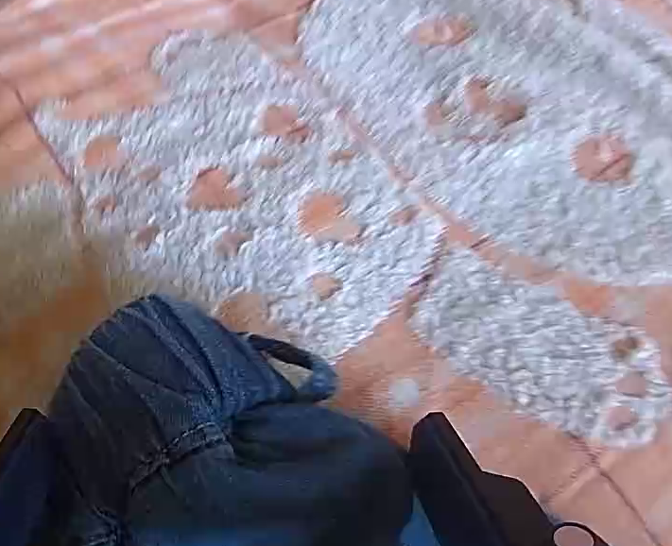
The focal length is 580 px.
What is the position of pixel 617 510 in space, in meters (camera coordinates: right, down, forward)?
(0.081, 0.064, 0.138)

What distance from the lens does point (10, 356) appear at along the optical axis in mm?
166

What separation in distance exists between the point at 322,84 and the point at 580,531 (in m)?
0.194

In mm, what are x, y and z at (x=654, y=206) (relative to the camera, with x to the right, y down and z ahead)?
(121, -24, 194)

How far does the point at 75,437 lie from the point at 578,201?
0.585ft

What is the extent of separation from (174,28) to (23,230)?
0.126m

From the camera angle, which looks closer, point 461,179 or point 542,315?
point 542,315

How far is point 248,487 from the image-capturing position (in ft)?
0.307

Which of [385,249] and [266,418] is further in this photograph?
[385,249]

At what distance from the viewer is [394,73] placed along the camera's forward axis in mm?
233

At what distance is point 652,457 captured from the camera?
14.6 centimetres

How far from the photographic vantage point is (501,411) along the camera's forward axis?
0.508 ft

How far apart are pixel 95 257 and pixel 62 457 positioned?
0.093 meters

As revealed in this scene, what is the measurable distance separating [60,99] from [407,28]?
0.157m

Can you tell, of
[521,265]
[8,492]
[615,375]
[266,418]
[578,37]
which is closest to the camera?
[8,492]

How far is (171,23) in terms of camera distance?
0.252 meters

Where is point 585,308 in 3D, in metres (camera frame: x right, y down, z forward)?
(0.081, 0.011, 0.174)

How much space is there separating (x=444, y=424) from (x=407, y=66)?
6.62 inches

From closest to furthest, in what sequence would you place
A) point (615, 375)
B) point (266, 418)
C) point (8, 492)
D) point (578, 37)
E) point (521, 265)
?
point (8, 492) → point (266, 418) → point (615, 375) → point (521, 265) → point (578, 37)

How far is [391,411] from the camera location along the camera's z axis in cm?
15.3

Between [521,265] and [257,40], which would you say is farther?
[257,40]

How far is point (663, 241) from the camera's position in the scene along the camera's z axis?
186mm

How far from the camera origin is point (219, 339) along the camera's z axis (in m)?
0.112
